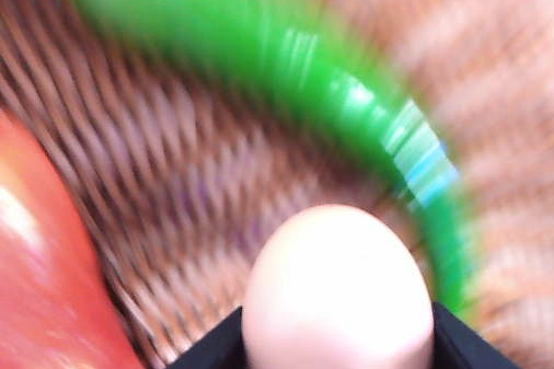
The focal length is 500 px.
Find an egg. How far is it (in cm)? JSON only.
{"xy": [338, 313], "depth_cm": 9.0}
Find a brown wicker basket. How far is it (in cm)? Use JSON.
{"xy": [181, 173], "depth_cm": 15.6}
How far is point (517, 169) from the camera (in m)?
0.178
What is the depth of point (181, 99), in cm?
15.2
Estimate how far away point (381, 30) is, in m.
0.162
